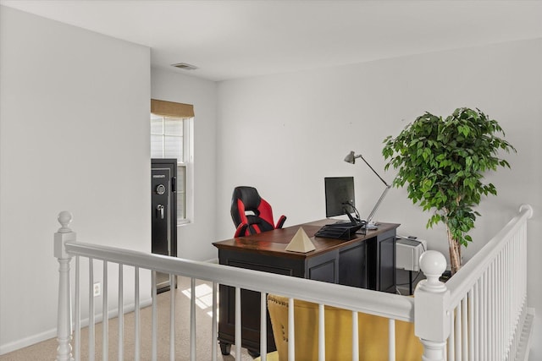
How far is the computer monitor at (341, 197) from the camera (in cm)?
392.3
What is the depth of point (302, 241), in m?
2.818
